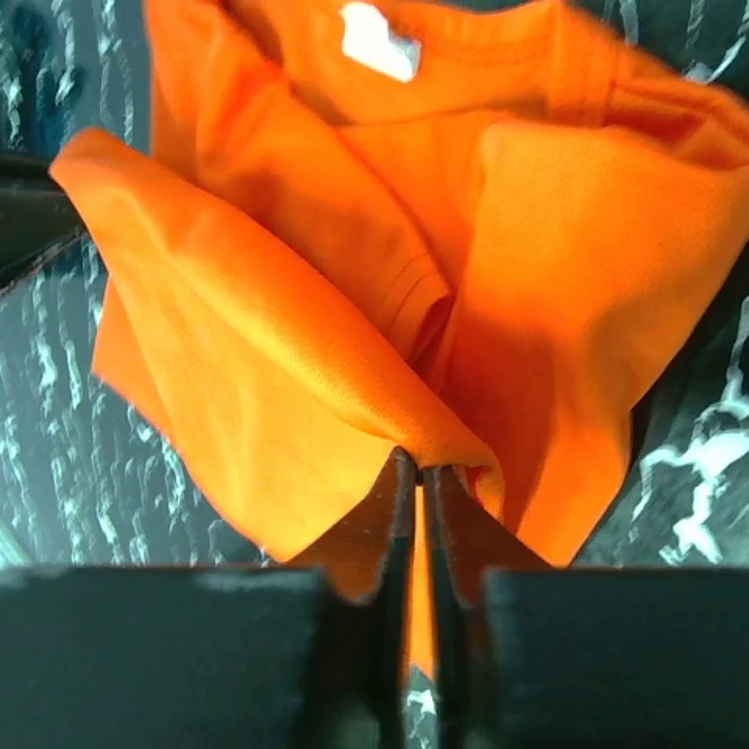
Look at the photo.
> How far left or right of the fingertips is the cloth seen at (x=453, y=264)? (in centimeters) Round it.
right 1
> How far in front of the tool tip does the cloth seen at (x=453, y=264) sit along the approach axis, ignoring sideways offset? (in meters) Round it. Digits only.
0.06
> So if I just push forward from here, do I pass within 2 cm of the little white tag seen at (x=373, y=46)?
No.
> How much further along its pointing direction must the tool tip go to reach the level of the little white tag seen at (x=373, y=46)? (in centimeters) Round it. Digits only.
11
